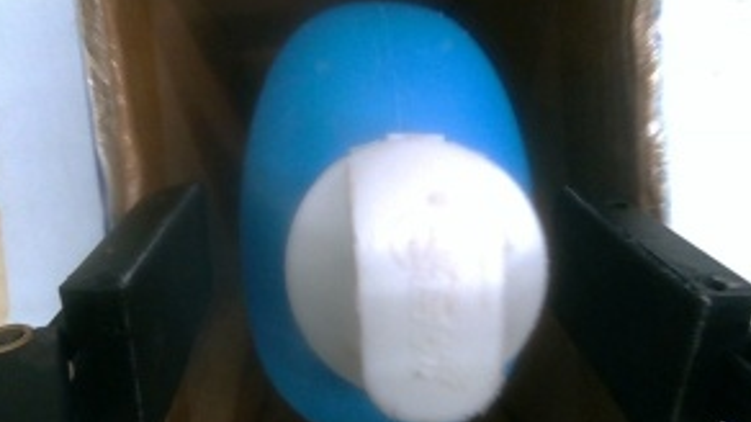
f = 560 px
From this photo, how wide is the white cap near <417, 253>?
approximately 29 mm
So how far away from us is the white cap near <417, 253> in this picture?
approximately 60 mm
